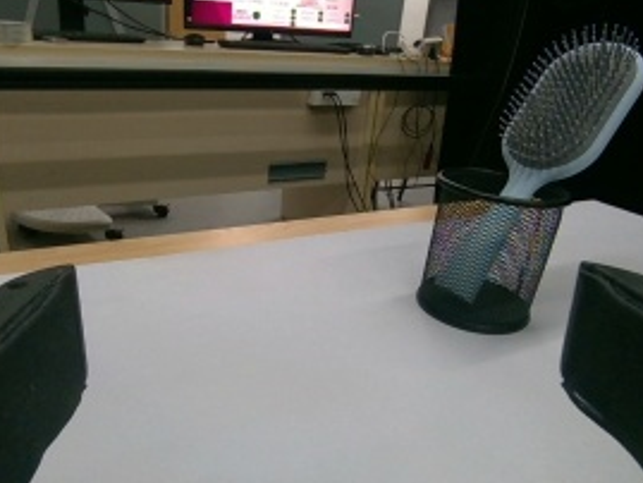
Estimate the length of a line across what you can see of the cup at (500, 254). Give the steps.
Real span ≈ 7.6 cm
Opposite edges: (432, 239), (544, 265)
Apparent span = sqrt((544 - 432)^2 + (265 - 239)^2) = 115 px
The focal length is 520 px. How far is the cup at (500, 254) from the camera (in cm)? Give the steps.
Depth = focal length * real span / apparent span = 520 * 7.6 / 115 = 34.4 cm
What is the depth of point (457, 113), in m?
1.520
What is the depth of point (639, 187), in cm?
107.2
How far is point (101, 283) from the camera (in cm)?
40.5
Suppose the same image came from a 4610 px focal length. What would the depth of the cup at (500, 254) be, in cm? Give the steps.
Depth = focal length * real span / apparent span = 4610 * 7.6 / 115 = 304.7 cm
